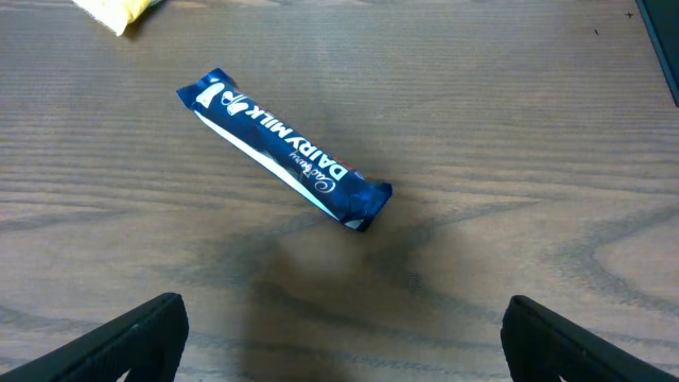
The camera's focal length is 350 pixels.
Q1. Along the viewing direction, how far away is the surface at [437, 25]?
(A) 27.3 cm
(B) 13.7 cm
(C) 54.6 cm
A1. A

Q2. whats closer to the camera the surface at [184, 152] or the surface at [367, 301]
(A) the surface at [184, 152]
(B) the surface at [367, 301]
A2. B

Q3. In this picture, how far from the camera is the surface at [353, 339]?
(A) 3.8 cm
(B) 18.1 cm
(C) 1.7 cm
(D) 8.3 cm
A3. B

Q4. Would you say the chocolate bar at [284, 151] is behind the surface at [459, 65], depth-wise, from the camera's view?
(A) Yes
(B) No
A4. B

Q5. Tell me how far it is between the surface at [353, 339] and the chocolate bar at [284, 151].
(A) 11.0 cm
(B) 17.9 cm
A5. A

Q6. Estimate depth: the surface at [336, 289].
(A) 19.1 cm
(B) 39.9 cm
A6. A

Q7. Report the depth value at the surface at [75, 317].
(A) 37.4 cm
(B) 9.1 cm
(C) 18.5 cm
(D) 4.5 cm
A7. C

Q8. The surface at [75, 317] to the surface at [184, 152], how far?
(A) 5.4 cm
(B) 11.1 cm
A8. B

